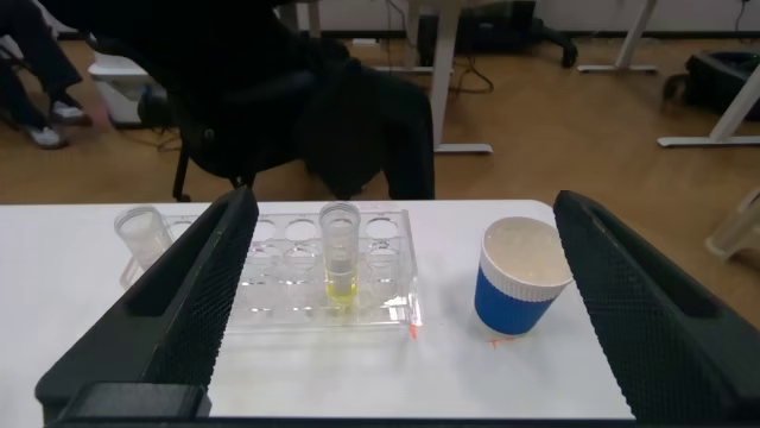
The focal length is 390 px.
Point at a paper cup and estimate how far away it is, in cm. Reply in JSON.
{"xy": [524, 272], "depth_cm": 29.4}
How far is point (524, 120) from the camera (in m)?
2.090
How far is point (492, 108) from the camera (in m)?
2.175
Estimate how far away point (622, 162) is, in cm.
181.3
